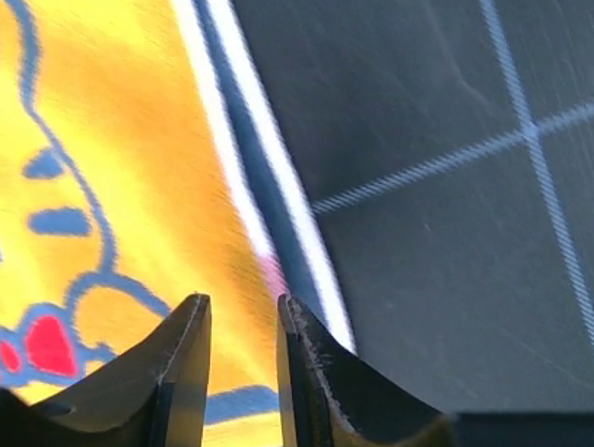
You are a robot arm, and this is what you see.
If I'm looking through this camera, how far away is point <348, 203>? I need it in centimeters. 17.9 cm
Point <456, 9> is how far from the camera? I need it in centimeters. 15.9 cm
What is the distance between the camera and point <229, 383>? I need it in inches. 7.7 in
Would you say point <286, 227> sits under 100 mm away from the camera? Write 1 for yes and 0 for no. 0
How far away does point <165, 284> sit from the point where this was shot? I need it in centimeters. 19.4 cm
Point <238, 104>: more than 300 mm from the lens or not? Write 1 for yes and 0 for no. 0
